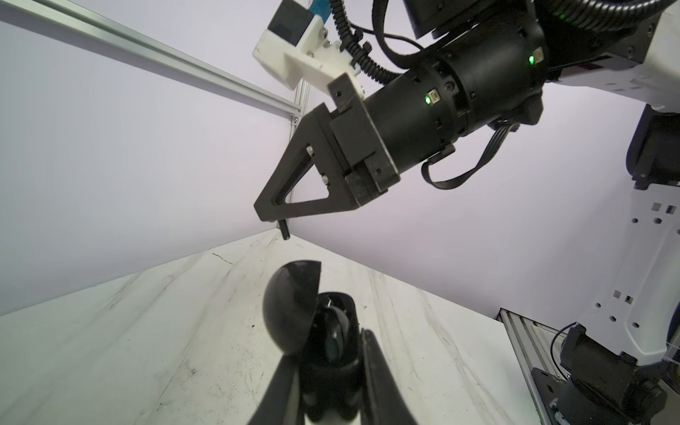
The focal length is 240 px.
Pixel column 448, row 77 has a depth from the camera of 14.3 centimetres.
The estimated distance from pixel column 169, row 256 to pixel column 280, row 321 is 60.6 centimetres.
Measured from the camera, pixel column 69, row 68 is 33.7 centimetres away.
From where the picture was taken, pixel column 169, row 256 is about 55.4 centimetres away.
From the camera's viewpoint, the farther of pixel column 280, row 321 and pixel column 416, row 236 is pixel column 416, row 236.
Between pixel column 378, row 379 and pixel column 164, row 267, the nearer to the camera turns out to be pixel column 378, row 379.
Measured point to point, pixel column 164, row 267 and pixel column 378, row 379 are 57.8 centimetres apart.
